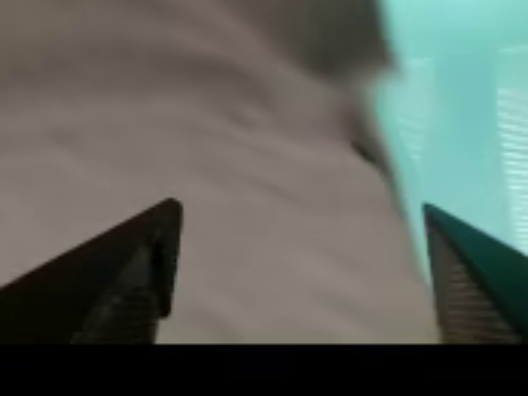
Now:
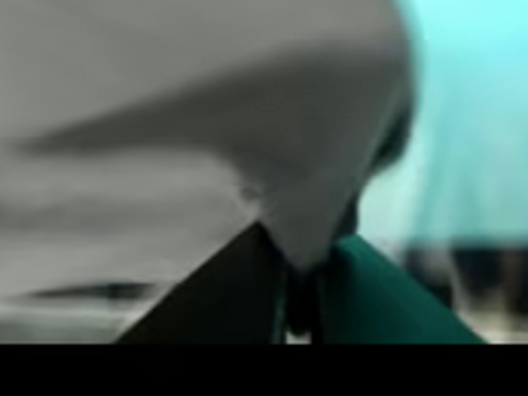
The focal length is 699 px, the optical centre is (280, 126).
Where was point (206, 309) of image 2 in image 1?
on the gripper
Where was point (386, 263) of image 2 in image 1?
on the gripper
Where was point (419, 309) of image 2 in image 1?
on the gripper
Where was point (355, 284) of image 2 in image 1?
on the gripper
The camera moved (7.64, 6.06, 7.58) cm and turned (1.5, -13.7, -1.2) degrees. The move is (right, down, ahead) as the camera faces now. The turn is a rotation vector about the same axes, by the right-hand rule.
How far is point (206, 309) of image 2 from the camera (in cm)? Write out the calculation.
In image 1: it moves with the camera, so can't triangulate
Depth by eye ≈ 12.8 cm
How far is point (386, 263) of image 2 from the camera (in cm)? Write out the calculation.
In image 1: it moves with the camera, so can't triangulate
Depth by eye ≈ 15.3 cm
